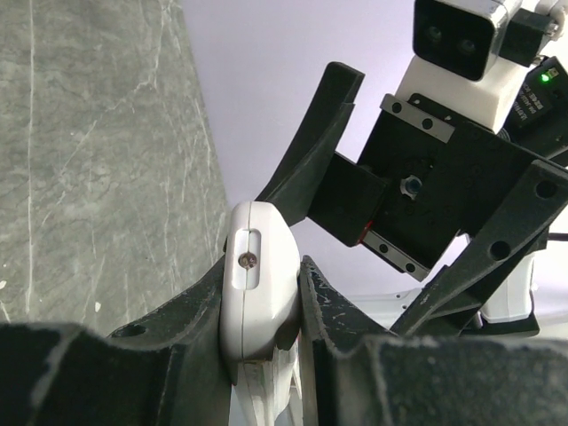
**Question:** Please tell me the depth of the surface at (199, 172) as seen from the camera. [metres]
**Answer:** 0.685

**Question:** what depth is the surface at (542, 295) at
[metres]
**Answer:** 0.811

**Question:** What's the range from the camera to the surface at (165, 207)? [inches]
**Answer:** 21.8

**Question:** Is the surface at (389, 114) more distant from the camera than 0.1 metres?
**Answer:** yes

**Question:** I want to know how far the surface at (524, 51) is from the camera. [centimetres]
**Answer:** 17.0

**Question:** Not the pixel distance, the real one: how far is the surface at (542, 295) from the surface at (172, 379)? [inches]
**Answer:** 37.8

